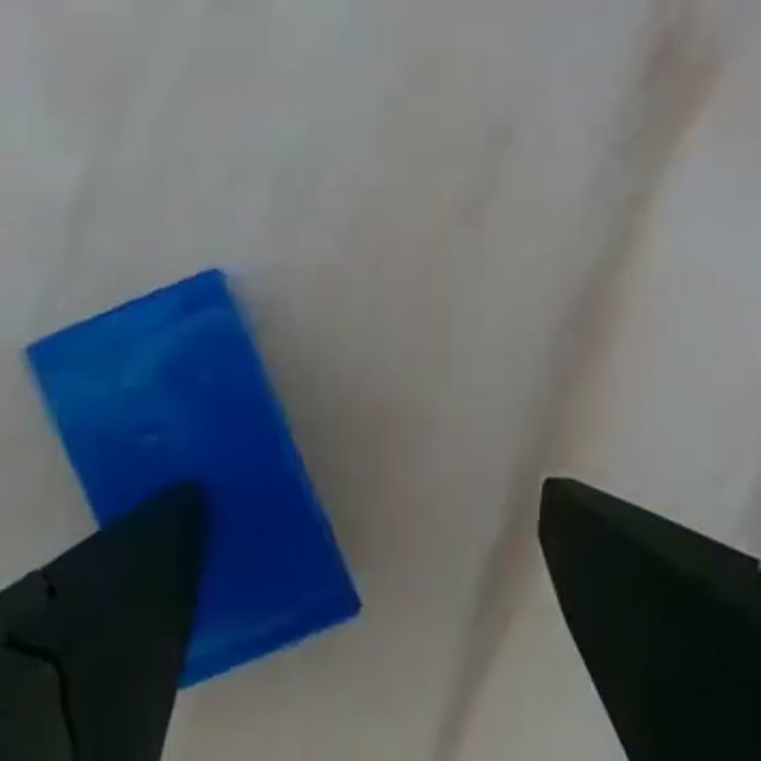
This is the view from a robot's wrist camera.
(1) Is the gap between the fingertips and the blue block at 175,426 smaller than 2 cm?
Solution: no
